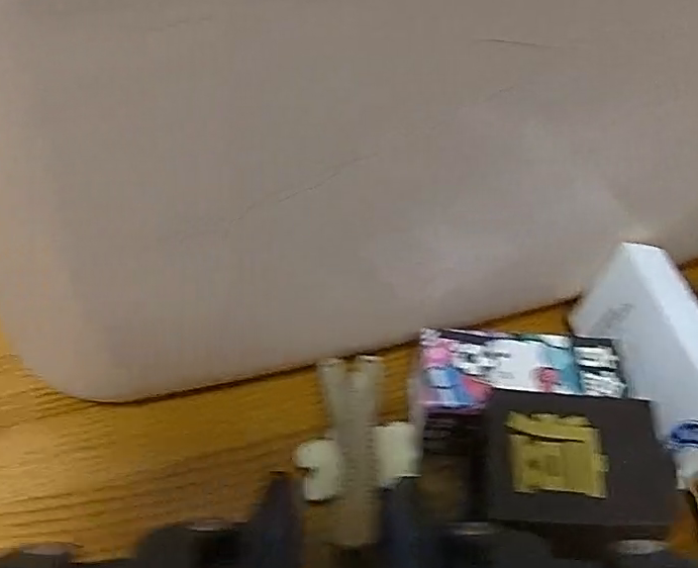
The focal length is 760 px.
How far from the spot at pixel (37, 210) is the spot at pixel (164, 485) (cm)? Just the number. 7.8
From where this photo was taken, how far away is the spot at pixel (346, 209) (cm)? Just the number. 15.3
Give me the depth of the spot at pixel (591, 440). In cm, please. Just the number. 15.5
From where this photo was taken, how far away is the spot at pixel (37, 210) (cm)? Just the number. 13.0
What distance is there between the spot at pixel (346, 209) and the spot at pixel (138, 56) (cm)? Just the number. 5.7
